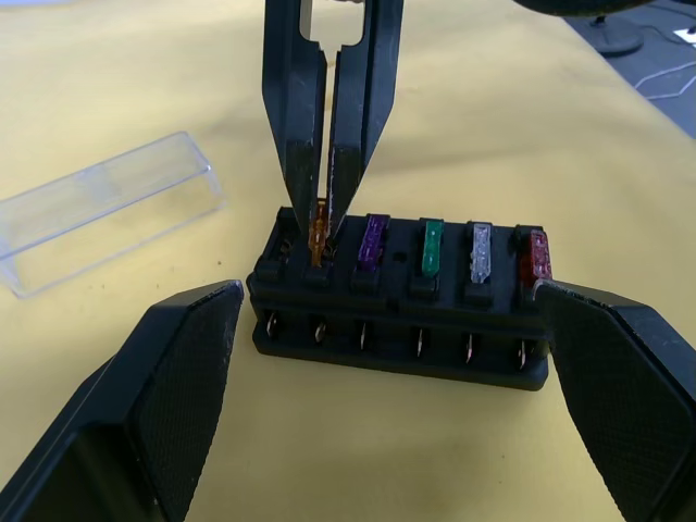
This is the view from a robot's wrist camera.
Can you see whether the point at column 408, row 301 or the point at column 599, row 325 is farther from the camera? the point at column 408, row 301
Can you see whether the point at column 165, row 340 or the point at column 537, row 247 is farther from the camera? the point at column 537, row 247
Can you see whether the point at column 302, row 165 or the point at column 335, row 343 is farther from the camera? the point at column 335, row 343
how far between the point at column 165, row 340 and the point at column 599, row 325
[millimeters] 74 mm
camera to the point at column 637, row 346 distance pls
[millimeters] 67 mm
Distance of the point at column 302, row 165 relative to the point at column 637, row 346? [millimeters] 90 mm
